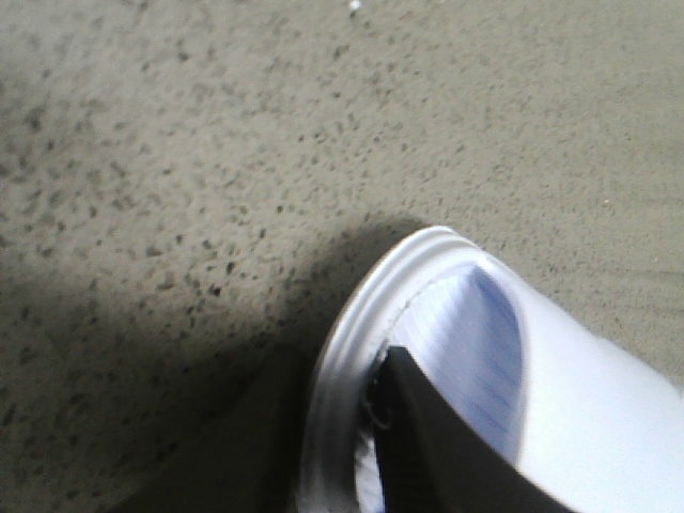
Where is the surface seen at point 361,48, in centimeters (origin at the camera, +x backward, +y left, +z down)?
(-15.4, -0.6, -5.4)

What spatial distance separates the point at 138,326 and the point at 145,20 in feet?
0.204

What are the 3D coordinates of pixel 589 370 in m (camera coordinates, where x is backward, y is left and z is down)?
(-0.148, -0.069, 0.038)

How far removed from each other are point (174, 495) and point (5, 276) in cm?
5.2

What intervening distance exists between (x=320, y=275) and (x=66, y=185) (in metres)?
0.065

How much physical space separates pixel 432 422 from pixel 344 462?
0.102 ft

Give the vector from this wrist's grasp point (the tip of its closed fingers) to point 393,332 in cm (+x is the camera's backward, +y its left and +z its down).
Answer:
(-1.6, -1.3, -0.8)

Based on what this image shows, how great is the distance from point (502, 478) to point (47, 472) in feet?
0.253

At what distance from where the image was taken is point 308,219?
5.42 inches

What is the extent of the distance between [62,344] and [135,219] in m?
0.026

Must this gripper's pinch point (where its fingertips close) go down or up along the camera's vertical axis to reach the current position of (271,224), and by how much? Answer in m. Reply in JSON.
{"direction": "up", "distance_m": 0.036}

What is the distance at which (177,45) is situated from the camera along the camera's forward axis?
113 mm

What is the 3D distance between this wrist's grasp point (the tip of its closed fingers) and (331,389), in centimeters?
1.2

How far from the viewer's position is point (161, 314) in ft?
0.357

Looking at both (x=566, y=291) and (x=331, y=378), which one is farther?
(x=566, y=291)

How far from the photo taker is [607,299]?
28.3 centimetres

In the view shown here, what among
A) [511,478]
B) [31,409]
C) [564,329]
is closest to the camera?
[511,478]

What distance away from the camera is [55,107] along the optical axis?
0.315 ft

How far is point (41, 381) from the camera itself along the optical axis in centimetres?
9.3

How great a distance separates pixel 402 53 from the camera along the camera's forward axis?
0.167 m

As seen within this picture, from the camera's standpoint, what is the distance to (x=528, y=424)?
0.415 ft

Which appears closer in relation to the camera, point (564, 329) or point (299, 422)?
point (299, 422)

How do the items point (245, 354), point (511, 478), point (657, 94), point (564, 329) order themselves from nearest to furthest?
1. point (511, 478)
2. point (245, 354)
3. point (564, 329)
4. point (657, 94)

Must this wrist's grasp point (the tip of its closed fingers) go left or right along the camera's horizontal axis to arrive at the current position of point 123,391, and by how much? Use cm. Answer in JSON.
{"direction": "left", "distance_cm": 4.2}

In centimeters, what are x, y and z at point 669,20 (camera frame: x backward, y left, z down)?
(-38.1, -23.5, -15.4)

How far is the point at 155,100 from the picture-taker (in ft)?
0.359

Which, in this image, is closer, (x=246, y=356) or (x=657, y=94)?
(x=246, y=356)
